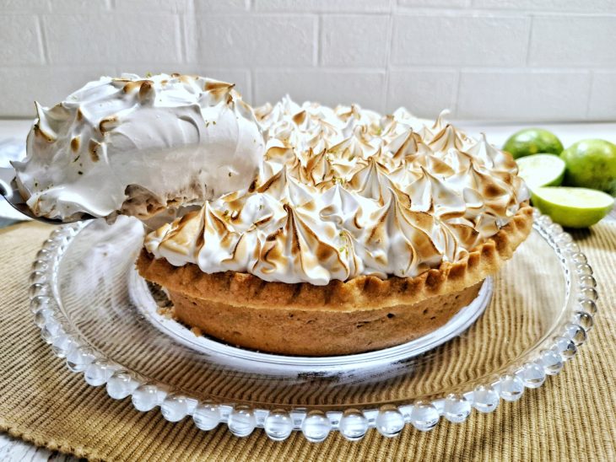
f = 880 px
distant one of the whole lime at <532, 142>, the glass cake stand = whole lime
the lime at <573, 205> length (millimeters) = 59
object length the glass cake stand (millimeters) = 280
closest between the lime at <573, 205> and the golden pie crust = golden pie crust
